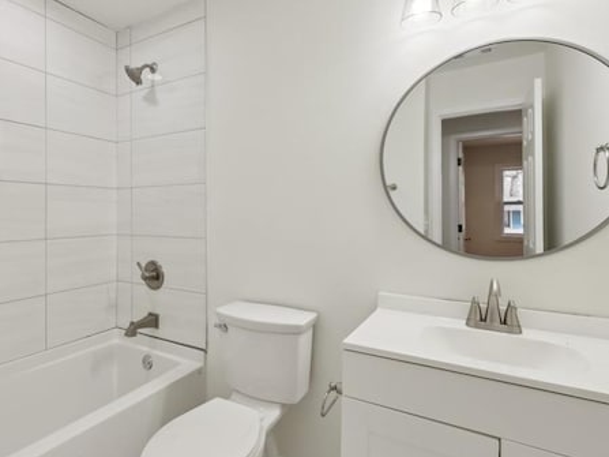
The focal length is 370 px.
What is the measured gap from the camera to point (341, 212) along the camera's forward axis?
158cm

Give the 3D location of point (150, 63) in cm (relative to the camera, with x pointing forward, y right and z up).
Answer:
(201, -88, 94)

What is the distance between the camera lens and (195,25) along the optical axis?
188 cm

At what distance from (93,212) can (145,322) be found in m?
0.70

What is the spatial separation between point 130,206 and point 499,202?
184cm

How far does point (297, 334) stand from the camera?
1501 mm

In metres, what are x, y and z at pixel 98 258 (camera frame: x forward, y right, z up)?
(2.05, -1.21, -0.18)

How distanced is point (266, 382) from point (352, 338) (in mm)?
578

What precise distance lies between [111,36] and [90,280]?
1460mm

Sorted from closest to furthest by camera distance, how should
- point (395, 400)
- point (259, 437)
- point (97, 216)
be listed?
point (395, 400), point (259, 437), point (97, 216)

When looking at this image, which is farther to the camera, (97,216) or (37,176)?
(97,216)

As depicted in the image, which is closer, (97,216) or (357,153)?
(357,153)

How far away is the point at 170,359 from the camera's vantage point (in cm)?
189

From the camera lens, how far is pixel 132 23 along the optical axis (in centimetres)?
206

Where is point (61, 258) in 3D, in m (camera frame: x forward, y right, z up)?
(1.84, -1.29, -0.16)

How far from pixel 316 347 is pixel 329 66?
3.93ft

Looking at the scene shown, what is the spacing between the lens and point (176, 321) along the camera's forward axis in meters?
1.95

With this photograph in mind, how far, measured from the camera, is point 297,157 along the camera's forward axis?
1652 mm

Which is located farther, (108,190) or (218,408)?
(108,190)

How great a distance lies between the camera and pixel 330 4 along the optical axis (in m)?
1.59

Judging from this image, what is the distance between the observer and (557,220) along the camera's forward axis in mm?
1314

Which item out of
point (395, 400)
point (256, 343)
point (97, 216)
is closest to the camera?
point (395, 400)

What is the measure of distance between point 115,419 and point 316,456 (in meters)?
0.87
